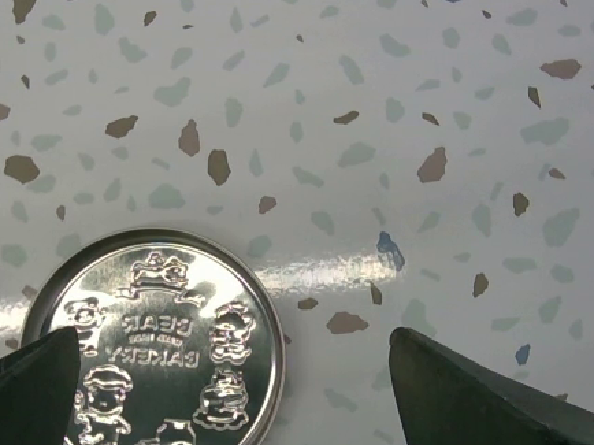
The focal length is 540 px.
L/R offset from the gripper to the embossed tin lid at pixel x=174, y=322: left: 1.3 inches
